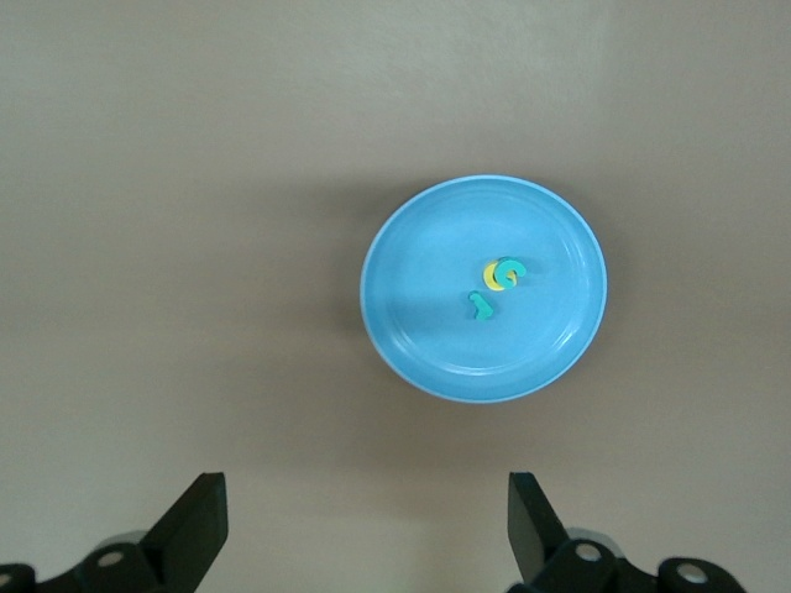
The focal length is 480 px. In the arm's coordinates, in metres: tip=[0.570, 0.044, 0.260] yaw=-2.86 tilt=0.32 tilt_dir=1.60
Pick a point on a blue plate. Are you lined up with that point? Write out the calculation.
Blue plate: pixel (429, 256)
Where the gripper would land: (411, 257)
Offset right in the image ≈ 0.016 m
Offset up in the image ≈ 0.000 m
Image right, in the arm's axes = (cos(yaw), sin(yaw)) = (cos(-2.86), sin(-2.86)) = (-0.961, -0.278)
Image up, in the arm's axes = (-sin(yaw), cos(yaw)) = (0.278, -0.961)
Move = offset right × image right + offset up × image up = 0.016 × (-0.961, -0.278) + 0.000 × (0.278, -0.961) = (-0.015, -0.004) m
Target = tip + move = (0.570, 0.044) + (-0.015, -0.004) = (0.555, 0.040) m
Distance to move = √((-0.015)² + (-0.004)²) = 0.016 m
Lined up (within 0.02 m)? 0.016 < 0.02, so yes
